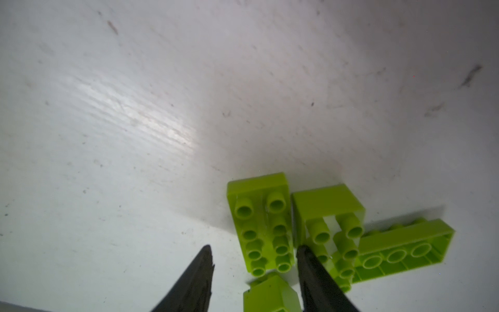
To be in line with the green brick at 409,247, the fingertips should slide 4 in right.
In the wrist camera image, pointing straight at the green lego at 257,196 requires the gripper to move up.
